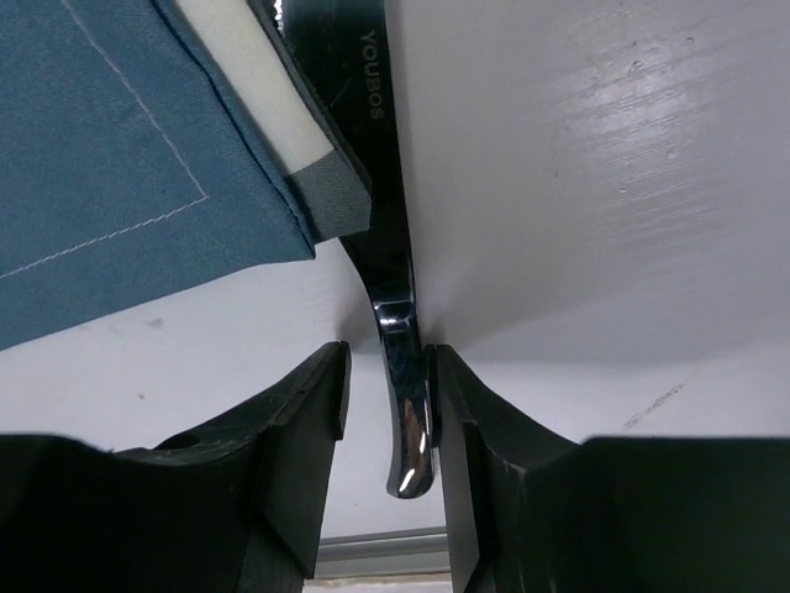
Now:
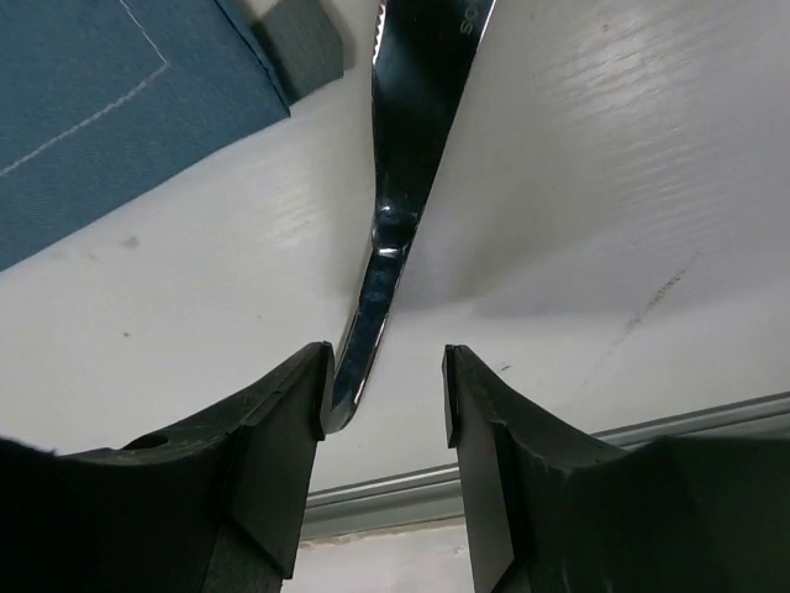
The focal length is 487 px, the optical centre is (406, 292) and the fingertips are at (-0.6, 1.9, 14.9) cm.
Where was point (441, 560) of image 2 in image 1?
out of view
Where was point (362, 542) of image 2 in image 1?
[352, 587]
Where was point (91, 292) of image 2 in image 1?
[112, 360]
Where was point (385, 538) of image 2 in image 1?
[375, 586]
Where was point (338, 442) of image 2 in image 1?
[338, 500]
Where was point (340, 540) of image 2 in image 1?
[329, 584]
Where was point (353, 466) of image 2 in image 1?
[351, 521]
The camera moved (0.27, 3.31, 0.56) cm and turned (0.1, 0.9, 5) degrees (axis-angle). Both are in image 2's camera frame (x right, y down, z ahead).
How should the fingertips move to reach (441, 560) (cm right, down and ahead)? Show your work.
Same point in image 1: out of view, so can't triangulate
Estimated depth ≈ 30.4 cm
Right of the camera ≈ 2.2 cm
Down from the camera ≈ 16.9 cm
From the fingertips = (right, down, depth) - fingertips = (2.2, 16.9, 30.4) - (-0.6, 1.9, 14.9) = (2.8, 15.0, 15.5) cm
Would the fingertips close on that exact spot? no
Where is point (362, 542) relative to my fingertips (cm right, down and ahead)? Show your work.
Same point in image 1: (352, 587)
Lens distortion: small
Without the rotation = (352, 587) rotated by (-0.1, -0.9, -5) degrees = (370, 593)
Disparity in y = 593 - 542 = 51 px
Pixels from centre = 593 - 292 = 301 px
Depth = (focal length × move down - pixels from centre × move ahead) / disparity = (487 × 3.31 - 301 × 0.56) / 51 = (1611.97 - 168.56) / 51 = 1443.41 / 51 = 28.3 cm
Right of the camera = (x - centre x) × depth / focal length = (362 - 406) × 28.3 / 487 = -2.6 cm
Down from the camera = (y - centre y) × depth / focal length = (542 - 292) × 28.3 / 487 = 14.5 cm
From the fingertips = (right, down, depth) - fingertips = (-2.6, 14.5, 28.3) - (-0.6, 1.9, 14.9) = (-2.0, 12.6, 13.4) cm
Would the fingertips close on that exact spot? no
